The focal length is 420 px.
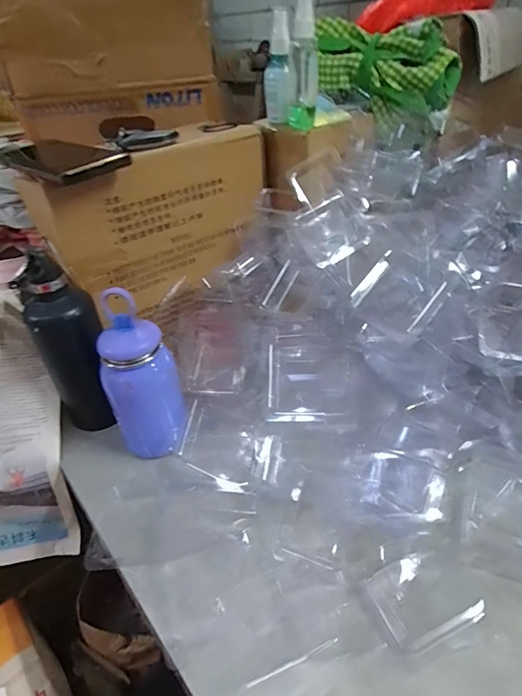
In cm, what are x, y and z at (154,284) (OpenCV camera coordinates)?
(-14.2, -8.5, 55.7)

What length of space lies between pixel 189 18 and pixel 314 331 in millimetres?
717

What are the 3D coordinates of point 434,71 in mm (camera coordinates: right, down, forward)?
(226, -360, 541)

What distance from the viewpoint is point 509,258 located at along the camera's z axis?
48.8 cm

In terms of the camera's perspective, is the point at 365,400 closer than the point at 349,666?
No

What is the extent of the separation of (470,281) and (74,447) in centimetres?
49.9

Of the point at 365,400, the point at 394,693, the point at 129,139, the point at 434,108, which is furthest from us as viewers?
the point at 434,108

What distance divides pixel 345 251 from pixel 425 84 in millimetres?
261

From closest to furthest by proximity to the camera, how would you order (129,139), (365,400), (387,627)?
(387,627)
(365,400)
(129,139)

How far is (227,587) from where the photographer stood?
0.354 meters

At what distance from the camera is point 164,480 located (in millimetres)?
447

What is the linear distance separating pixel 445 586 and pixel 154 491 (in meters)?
0.286

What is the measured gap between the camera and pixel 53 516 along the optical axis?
52.1 cm

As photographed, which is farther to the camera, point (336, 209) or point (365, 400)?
point (336, 209)

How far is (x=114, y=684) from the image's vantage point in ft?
2.000

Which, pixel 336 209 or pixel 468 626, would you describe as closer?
pixel 468 626

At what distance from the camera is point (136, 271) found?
0.534 m

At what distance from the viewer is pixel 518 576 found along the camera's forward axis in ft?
1.133

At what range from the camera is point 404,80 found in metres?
0.548

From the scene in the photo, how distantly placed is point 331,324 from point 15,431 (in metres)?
0.388

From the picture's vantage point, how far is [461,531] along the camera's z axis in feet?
1.231

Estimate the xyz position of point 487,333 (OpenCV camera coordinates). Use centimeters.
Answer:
(24.0, -1.5, 43.9)

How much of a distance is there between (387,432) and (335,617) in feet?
0.585
